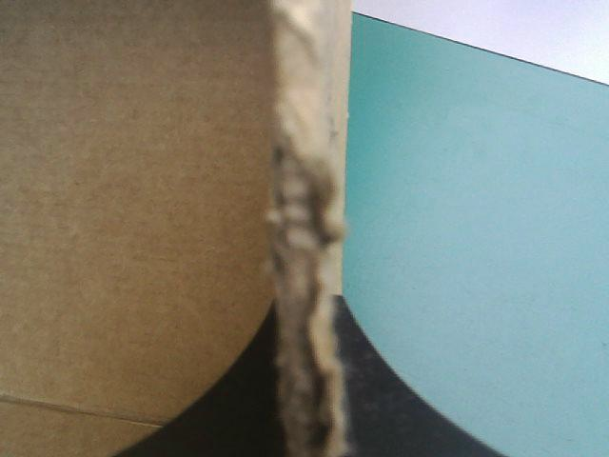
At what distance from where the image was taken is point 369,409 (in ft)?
0.235

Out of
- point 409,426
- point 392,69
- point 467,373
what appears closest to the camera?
point 409,426

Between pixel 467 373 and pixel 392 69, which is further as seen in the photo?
pixel 392 69

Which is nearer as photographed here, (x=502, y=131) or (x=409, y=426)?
(x=409, y=426)

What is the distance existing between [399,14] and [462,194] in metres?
0.202

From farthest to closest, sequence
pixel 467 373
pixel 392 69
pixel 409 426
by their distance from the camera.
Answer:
1. pixel 392 69
2. pixel 467 373
3. pixel 409 426

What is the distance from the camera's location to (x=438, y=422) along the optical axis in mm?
69

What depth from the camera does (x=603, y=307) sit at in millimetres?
326

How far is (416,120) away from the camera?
40.9cm

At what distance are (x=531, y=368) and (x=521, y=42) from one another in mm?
287

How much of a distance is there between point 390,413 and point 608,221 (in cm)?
35.4

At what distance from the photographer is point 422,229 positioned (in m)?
0.365

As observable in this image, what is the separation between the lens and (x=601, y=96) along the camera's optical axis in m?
0.400

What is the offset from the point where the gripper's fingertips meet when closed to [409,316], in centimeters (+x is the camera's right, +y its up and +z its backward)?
(7.5, -4.7, -21.6)

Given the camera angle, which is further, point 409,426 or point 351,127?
point 351,127

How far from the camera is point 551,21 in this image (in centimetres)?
43.9

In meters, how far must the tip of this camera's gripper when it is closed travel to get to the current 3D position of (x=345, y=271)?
0.237

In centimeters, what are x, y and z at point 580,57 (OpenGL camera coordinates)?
(24.4, 13.1, -41.8)

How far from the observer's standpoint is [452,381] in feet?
1.040

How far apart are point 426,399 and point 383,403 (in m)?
0.268

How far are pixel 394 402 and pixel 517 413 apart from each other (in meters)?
0.280

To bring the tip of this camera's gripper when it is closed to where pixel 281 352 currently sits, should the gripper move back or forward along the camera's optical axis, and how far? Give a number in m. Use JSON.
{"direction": "back", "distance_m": 0.031}

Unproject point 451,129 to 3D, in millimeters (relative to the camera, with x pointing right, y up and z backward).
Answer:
(126, 65, -402)

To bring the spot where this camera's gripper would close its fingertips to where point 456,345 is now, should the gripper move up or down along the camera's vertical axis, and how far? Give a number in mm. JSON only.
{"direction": "down", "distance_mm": 64}

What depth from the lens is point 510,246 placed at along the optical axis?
352 millimetres

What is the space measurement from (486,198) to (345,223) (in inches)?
4.41

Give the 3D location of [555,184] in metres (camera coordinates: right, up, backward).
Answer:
(0.196, 0.017, -0.370)
